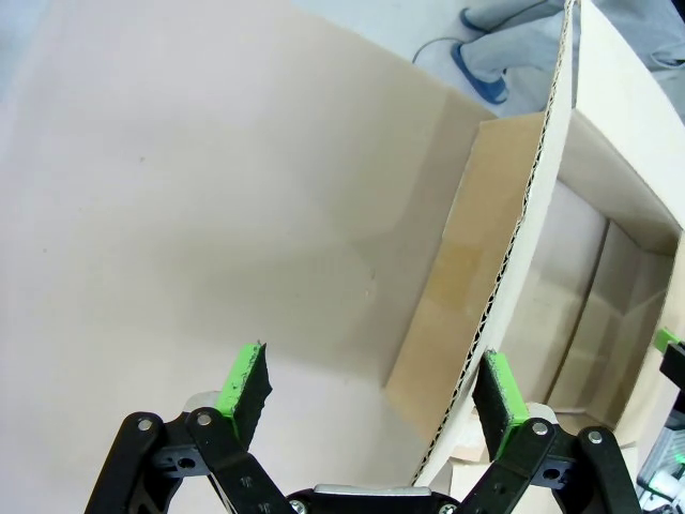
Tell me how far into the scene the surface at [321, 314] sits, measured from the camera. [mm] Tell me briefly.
Relative to the camera, the surface at [321, 314] sits at a depth of 297 mm.
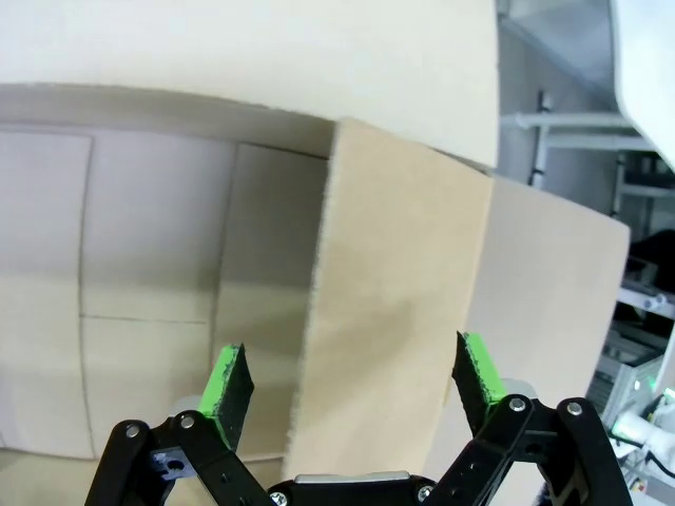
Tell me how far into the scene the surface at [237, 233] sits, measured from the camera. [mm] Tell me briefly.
Relative to the camera, the surface at [237, 233] sits at a depth of 250 mm.
